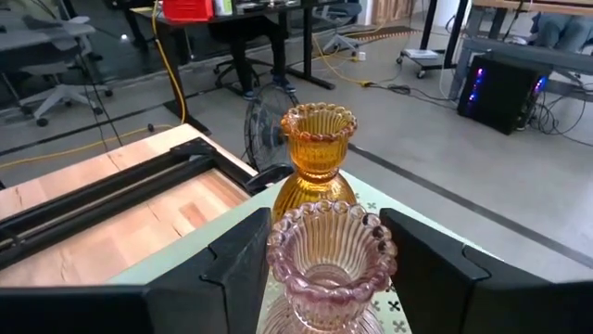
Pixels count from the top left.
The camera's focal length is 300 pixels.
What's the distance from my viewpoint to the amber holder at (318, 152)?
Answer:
15 centimetres
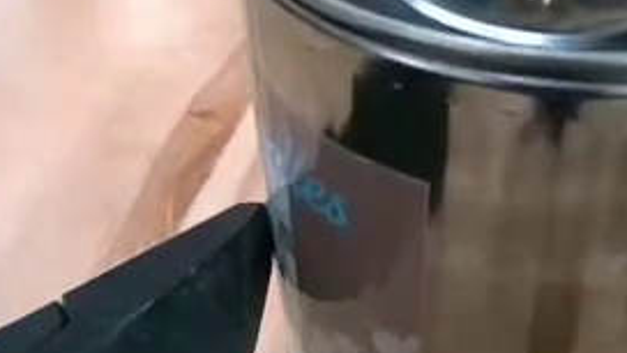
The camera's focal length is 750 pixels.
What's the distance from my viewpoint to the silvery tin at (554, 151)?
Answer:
7 centimetres
